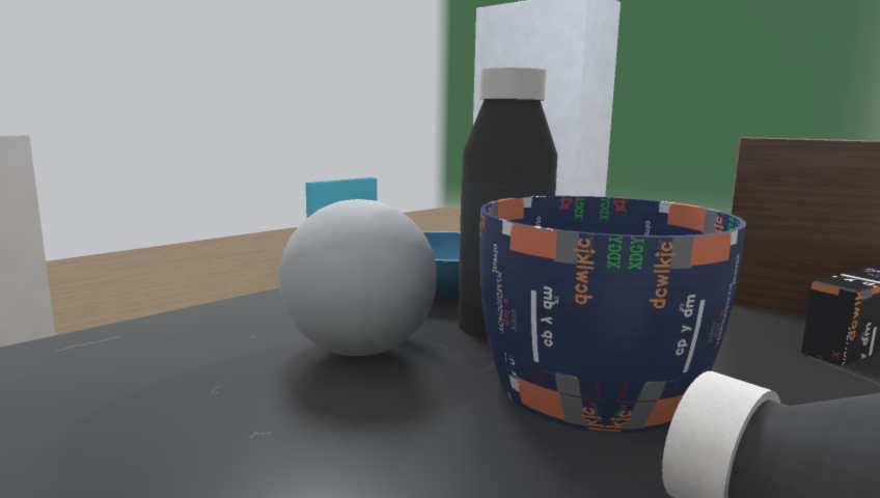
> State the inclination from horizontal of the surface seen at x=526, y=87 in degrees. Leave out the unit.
90
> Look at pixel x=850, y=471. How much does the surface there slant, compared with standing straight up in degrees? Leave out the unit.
35
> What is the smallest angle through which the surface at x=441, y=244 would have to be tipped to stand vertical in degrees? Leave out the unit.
14
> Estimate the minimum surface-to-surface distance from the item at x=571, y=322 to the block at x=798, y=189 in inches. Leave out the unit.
4.1
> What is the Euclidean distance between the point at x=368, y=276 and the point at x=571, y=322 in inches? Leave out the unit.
3.1
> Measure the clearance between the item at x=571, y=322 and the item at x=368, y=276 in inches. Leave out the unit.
0.9
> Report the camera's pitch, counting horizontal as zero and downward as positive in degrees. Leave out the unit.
13
